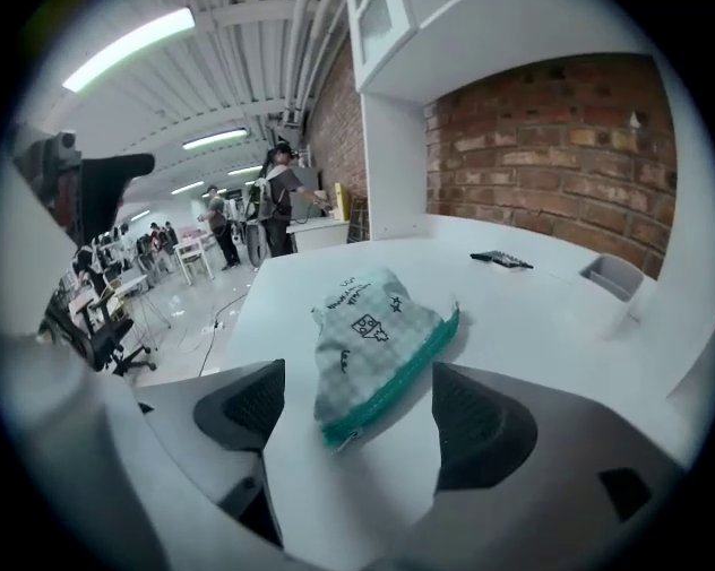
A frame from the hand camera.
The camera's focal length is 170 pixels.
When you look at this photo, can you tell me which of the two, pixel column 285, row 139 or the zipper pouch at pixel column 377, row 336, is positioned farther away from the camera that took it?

pixel column 285, row 139

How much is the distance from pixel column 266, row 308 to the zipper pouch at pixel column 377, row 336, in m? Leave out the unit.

0.200

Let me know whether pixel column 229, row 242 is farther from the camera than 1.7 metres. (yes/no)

Yes.

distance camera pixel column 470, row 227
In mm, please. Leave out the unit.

438

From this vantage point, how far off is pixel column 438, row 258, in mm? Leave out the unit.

377

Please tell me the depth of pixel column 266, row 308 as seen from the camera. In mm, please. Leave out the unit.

253

